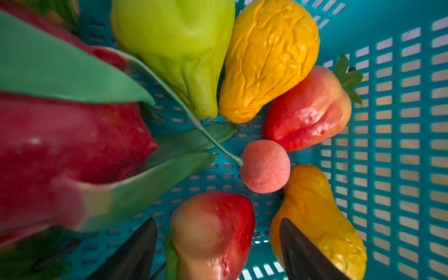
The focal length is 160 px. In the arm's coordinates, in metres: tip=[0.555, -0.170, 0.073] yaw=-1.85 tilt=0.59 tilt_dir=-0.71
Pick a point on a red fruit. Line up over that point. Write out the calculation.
Red fruit: pixel (212, 225)
Where the gripper would land: (217, 227)
Gap right in the image ≈ -0.003 m
Gap up in the image ≈ 0.001 m
Image right, in the arm's axes = (cos(yaw), sin(yaw)) = (cos(-1.85), sin(-1.85)) = (-0.276, -0.961)
Image up, in the arm's axes = (-sin(yaw), cos(yaw)) = (0.961, -0.276)
Move = gap right * image right + gap up * image up = -0.003 * (-0.276, -0.961) + 0.001 * (0.961, -0.276) = (0.002, 0.003) m
Target = tip + move = (0.555, -0.170) + (0.002, 0.003) = (0.557, -0.167) m
Distance to move = sqrt(0.002^2 + 0.003^2) = 0.004 m
Lined up before the move (within 0.02 m)? 0.004 < 0.02, so yes
